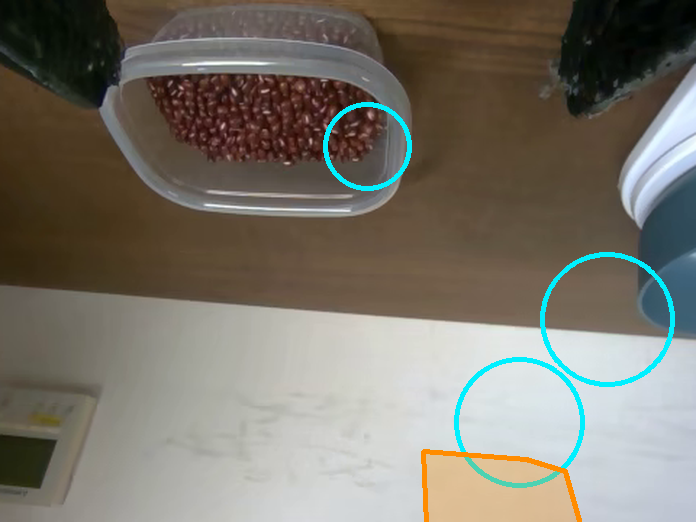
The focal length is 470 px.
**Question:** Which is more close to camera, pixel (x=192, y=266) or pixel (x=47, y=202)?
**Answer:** pixel (x=47, y=202)

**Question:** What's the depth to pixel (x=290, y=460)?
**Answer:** 54.0 centimeters

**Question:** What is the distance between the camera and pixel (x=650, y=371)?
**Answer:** 58.7 centimeters

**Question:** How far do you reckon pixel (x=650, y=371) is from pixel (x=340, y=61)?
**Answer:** 57.8 centimeters

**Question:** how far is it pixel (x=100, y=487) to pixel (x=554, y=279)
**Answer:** 55.6 centimeters

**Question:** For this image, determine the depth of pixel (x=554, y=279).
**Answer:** 50.1 centimeters

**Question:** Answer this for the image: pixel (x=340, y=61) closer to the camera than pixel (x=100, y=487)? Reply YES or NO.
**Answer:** YES

